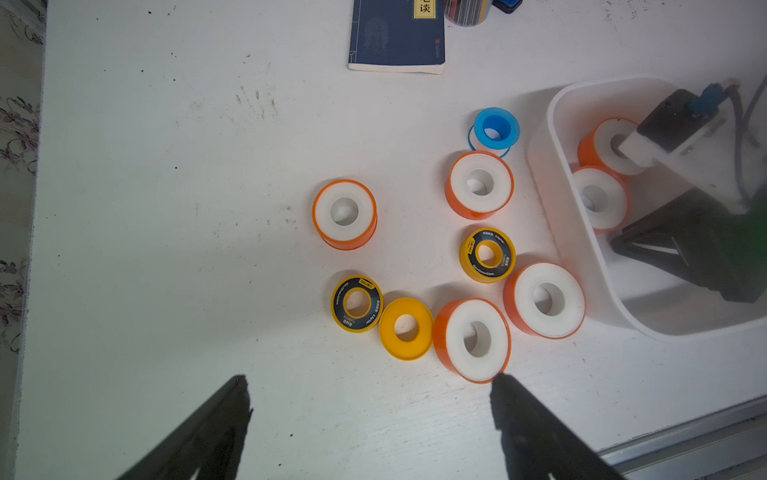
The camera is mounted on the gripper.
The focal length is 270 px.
From the camera's view, can you rule out the outermost orange roll @ (477, 359) being to the right of the orange-rimmed roll @ (344, 214)? no
In a horizontally flipped copy of this photo, which side of the outermost orange roll @ (477, 359) would the orange-rimmed roll @ (344, 214) be on: right or left? right
